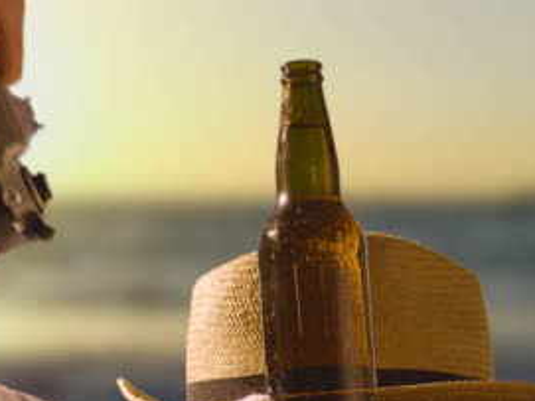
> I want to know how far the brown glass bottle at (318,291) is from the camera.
Estimated at 92.4 centimetres.
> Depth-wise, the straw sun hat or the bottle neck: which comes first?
Closer: the bottle neck
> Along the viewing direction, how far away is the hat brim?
104.9 centimetres, roughly.
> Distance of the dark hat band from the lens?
I'd estimate 111.9 centimetres.
